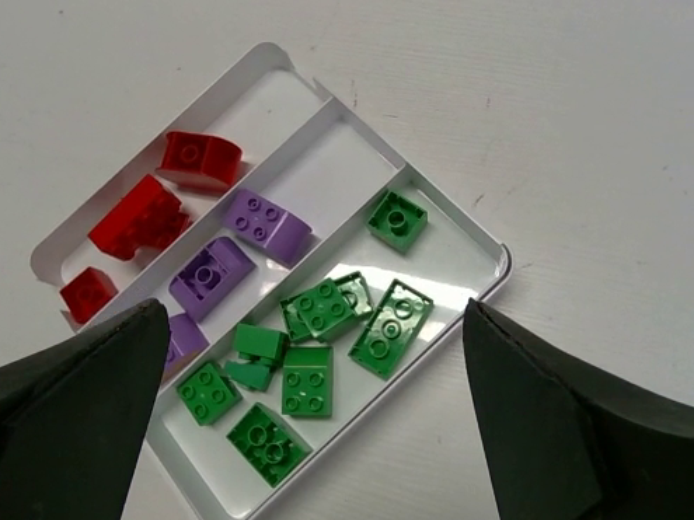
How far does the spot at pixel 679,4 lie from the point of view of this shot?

From the lens, the spot at pixel 679,4 is about 421 mm away.

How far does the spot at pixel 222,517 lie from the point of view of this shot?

From the lens, the spot at pixel 222,517 is about 372 mm away.

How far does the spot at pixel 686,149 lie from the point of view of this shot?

From the lens, the spot at pixel 686,149 is about 394 mm away.

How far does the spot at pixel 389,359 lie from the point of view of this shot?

From the lens, the spot at pixel 389,359 is about 381 mm away.

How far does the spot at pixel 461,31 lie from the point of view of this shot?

From the lens, the spot at pixel 461,31 is about 447 mm away.

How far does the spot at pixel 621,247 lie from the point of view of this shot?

From the lens, the spot at pixel 621,247 is about 385 mm away.

